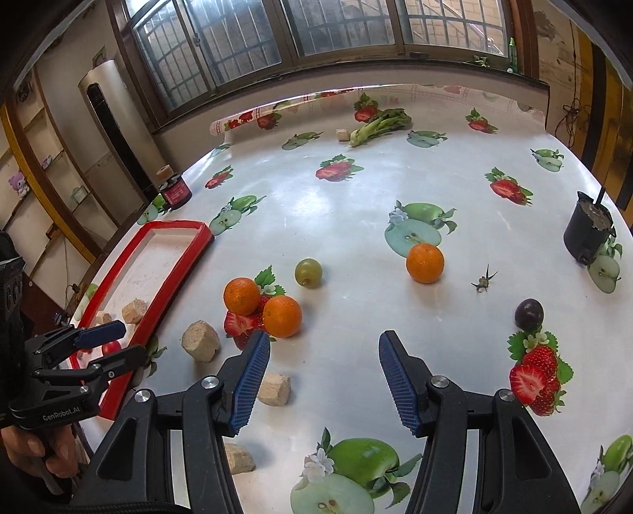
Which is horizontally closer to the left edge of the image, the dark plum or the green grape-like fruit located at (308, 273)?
the green grape-like fruit
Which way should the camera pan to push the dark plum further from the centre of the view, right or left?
left
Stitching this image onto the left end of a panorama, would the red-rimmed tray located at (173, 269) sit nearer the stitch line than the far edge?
no
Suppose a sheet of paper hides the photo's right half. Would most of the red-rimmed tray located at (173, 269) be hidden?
no
